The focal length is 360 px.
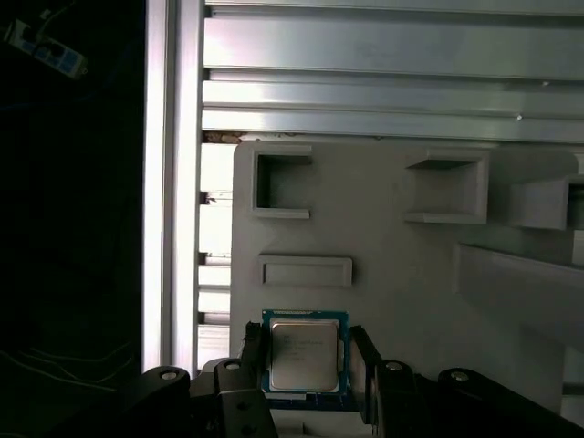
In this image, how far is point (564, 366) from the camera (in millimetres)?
233

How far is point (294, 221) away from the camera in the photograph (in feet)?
0.749

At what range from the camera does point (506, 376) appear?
0.232 metres

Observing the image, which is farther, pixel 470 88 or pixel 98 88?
pixel 98 88

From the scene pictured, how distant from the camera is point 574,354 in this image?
238 mm

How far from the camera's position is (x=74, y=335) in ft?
3.615

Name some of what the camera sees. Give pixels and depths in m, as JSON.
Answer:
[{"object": "cpu", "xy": [306, 354], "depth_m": 0.156}, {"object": "pale grey fixture plate", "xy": [383, 275], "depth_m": 0.230}, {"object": "shallow rectangular pocket", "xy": [306, 270], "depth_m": 0.221}]

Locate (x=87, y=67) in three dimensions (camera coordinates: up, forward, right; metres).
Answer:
(0.465, 1.052, -0.597)

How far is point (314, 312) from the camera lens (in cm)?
16.3

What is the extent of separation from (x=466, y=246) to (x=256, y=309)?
0.444ft

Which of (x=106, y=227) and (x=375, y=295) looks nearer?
(x=375, y=295)

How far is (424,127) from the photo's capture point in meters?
0.231

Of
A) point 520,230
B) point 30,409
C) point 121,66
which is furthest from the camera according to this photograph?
point 30,409

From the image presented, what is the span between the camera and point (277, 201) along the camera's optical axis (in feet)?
0.749

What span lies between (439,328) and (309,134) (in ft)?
0.492

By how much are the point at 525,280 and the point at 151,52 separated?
9.75 inches

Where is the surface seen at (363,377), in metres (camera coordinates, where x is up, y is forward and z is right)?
(-0.051, 0.121, 0.025)

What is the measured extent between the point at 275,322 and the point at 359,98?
0.154 m
